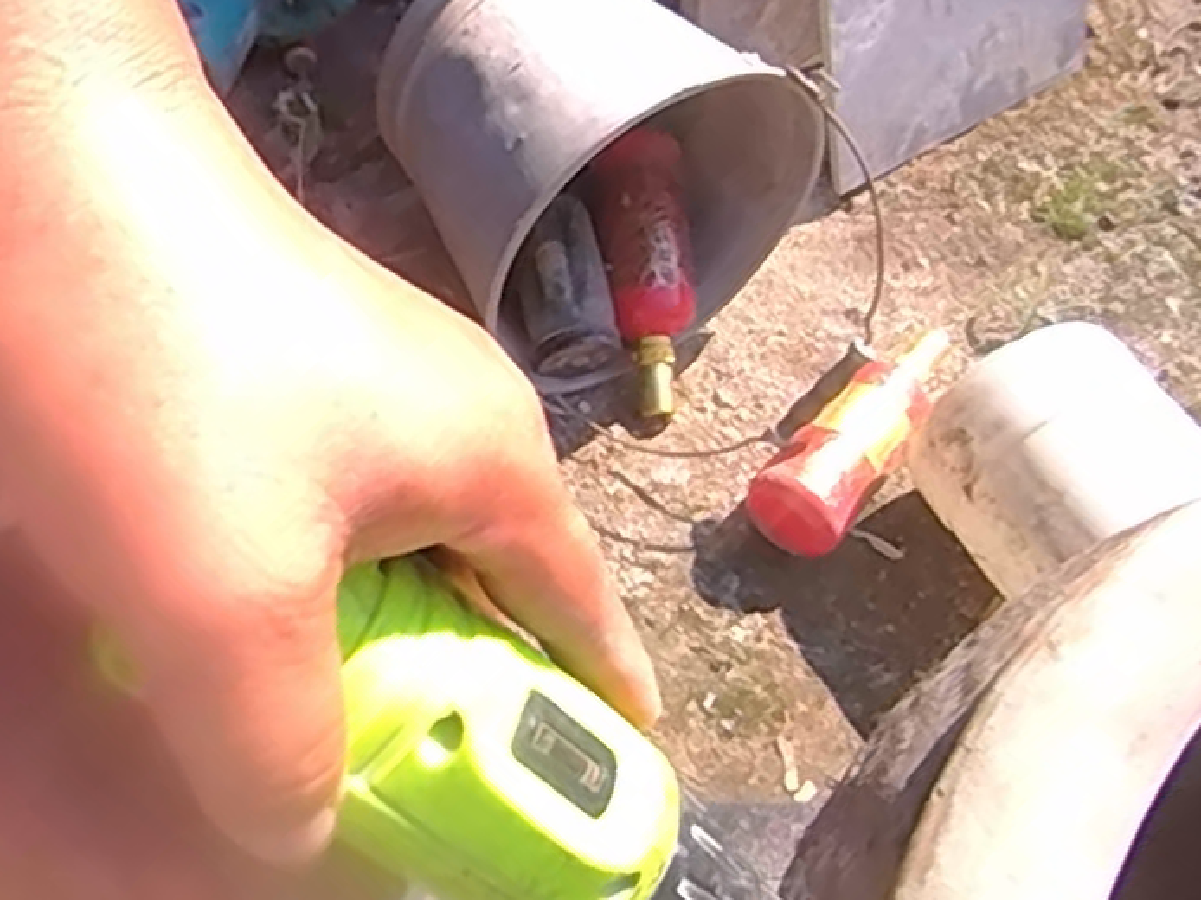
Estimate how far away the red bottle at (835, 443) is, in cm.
88.1
